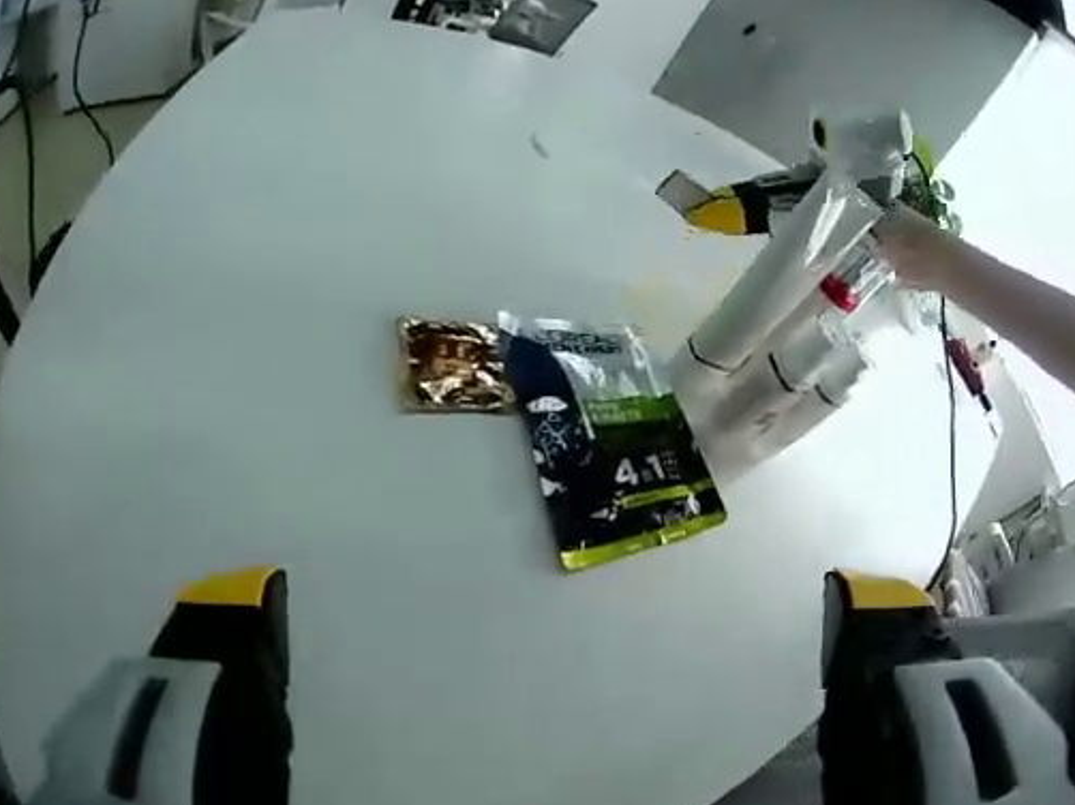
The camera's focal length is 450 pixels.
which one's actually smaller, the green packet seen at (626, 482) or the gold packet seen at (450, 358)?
gold packet
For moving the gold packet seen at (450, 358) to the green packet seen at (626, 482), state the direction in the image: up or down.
down
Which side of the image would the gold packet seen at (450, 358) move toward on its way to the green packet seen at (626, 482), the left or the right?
right
